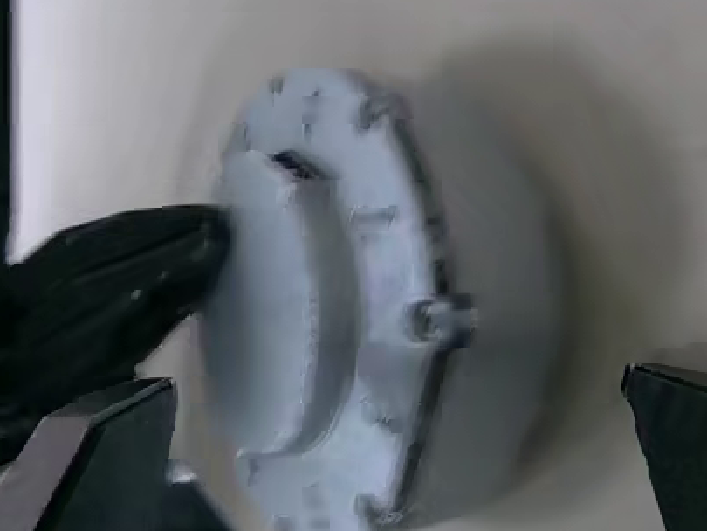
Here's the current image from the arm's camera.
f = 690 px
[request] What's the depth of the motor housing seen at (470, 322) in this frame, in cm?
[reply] 10.2 centimetres
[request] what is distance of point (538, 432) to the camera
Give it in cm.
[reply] 12.1 centimetres
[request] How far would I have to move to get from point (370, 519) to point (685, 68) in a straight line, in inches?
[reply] 3.3 inches
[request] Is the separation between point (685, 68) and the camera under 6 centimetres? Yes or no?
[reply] no
